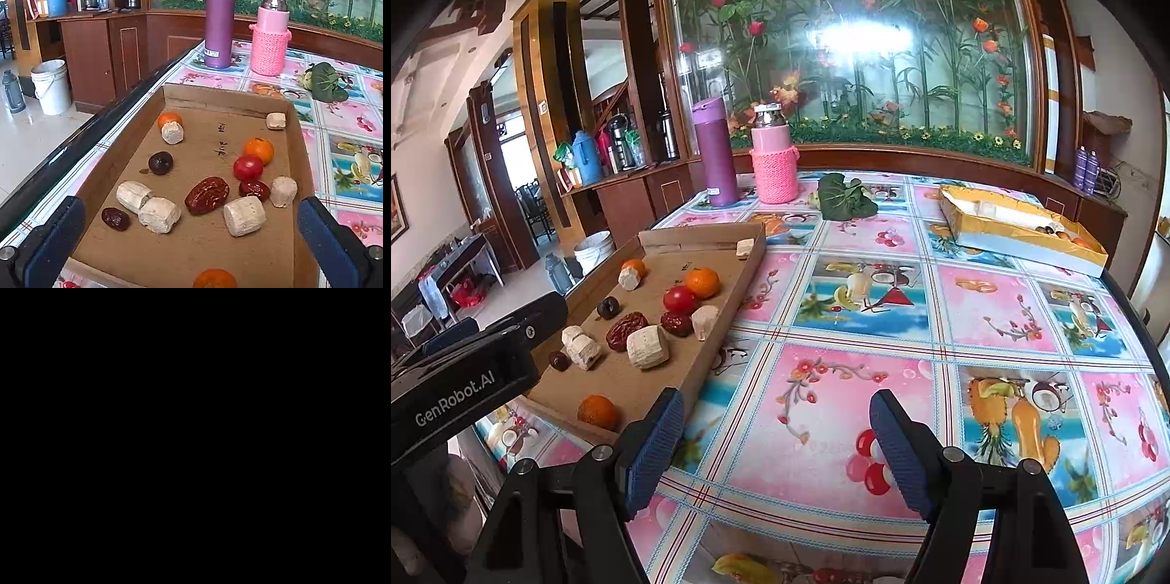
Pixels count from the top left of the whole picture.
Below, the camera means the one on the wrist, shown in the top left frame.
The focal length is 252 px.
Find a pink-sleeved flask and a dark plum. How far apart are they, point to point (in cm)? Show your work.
Pink-sleeved flask: at (269, 38), depth ≈ 47.9 cm
Dark plum: at (161, 163), depth ≈ 26.8 cm
Gap across the image ≈ 29.1 cm
Depth gap = 47.9 - 26.8 = 21.1 cm
Total distance = sqrt(gap across the image^2 + depth gap^2) = sqrt(29.1^2 + 21.1^2) = 35.9 cm
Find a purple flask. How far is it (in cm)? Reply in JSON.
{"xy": [219, 19], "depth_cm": 50.5}
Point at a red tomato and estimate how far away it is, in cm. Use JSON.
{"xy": [248, 167], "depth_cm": 25.5}
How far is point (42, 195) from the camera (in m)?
0.241
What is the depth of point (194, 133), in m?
0.342
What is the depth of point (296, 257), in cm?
18.5
